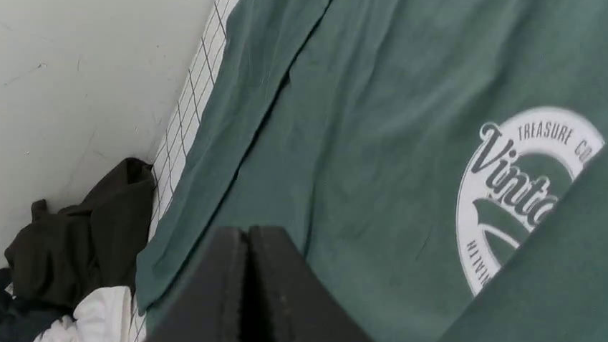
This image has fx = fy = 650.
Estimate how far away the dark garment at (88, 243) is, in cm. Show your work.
Physical size ≈ 20.2 cm
Endpoints: (12, 279), (151, 214)
Size in the image = √((151 − 12)² + (279 − 214)²) = 153 px
Depth = focal length × physical size ÷ size in the image = 650 × 20.2 ÷ 153 = 85.8 cm
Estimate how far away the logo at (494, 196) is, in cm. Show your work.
Physical size ≈ 7.5 cm
Endpoints: (457, 244), (563, 109)
Size in the image = √((563 − 457)² + (244 − 109)²) = 172 px
Depth = focal length × physical size ÷ size in the image = 650 × 7.5 ÷ 172 = 28.3 cm
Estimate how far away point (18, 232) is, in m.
0.88
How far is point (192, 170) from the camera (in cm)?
65.7
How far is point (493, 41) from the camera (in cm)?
29.4
